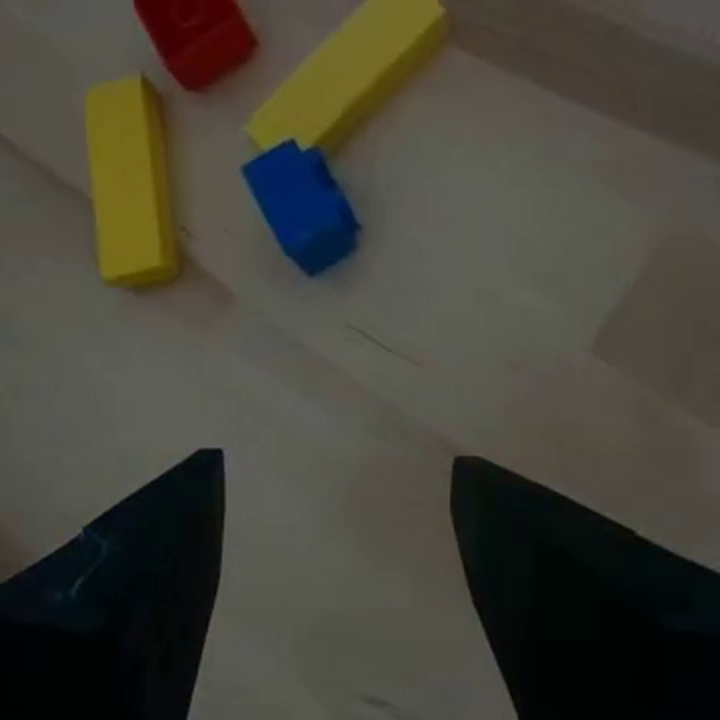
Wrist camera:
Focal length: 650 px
- how wide the blue block at (299, 201) is? Answer in a sentence.
- I'd put it at 23mm.
- What's the physical length of the blue block at (299, 201)? Tell me briefly.
- Best guess, 41mm.
- how far between the red block at (195, 37) and the blue block at (299, 201)
Tell me briefly.
- 78mm
- What is the distance between the camera and the red block at (195, 37)? Answer in a sentence.
- The red block at (195, 37) sits about 221mm away.
